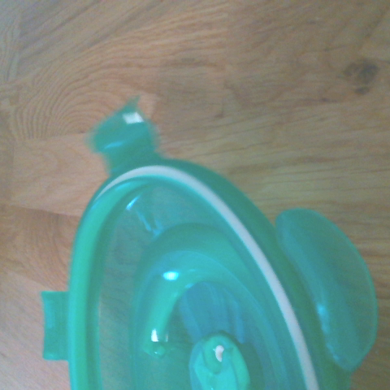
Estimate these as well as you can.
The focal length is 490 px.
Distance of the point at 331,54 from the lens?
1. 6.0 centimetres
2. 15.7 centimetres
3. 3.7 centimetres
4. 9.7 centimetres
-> 2
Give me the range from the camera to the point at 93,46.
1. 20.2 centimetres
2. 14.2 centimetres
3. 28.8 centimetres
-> 3
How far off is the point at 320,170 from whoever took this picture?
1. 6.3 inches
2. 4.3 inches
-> 1
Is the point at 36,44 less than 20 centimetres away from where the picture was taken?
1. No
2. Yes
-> 1
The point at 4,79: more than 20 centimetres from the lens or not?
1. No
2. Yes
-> 2
